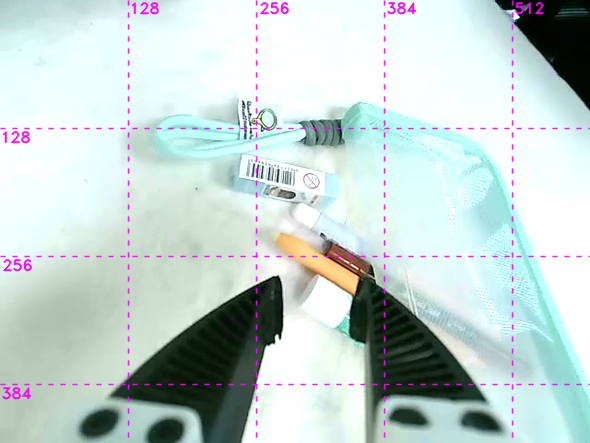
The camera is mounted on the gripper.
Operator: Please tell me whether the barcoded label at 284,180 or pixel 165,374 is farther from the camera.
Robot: The barcoded label at 284,180
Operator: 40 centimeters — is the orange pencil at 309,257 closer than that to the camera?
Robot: Yes
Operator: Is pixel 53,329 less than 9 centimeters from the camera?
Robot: No
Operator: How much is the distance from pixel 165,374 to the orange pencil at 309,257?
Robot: 13.2 centimeters
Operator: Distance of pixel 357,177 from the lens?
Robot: 26.8 centimeters
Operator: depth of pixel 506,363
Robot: 25.3 centimeters
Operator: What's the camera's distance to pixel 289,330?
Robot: 21.5 centimeters
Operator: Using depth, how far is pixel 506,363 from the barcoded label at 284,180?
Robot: 17.4 centimeters
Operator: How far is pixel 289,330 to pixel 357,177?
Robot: 10.9 centimeters
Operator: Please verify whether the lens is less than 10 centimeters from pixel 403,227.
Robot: No
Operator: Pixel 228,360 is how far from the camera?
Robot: 9.6 centimeters
